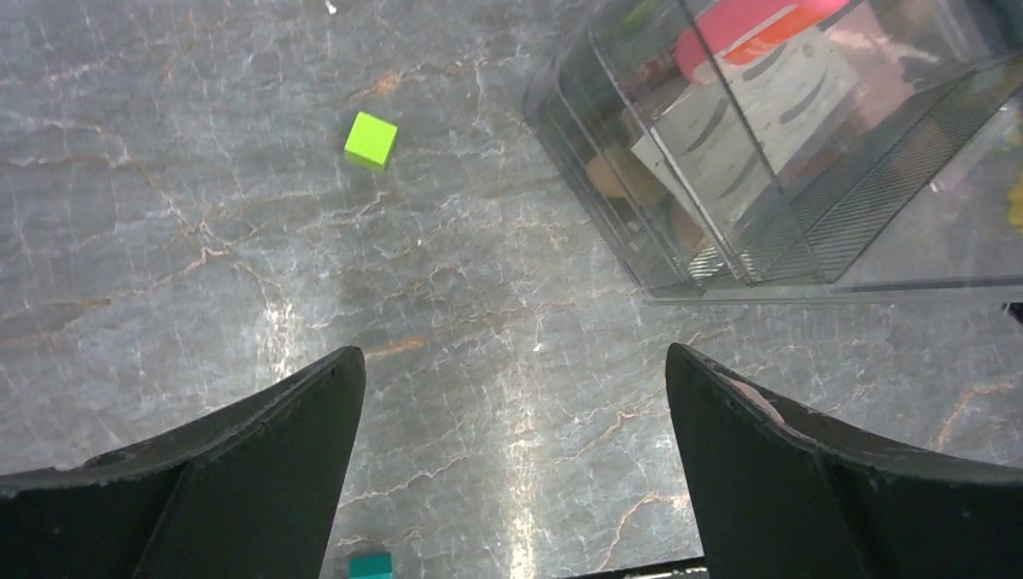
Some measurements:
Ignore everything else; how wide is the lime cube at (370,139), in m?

Close to 0.026 m.

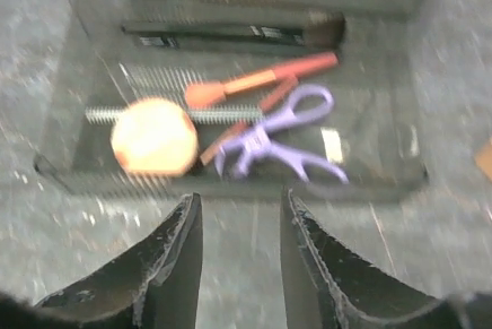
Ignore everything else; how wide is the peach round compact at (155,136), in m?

Close to 0.060 m.

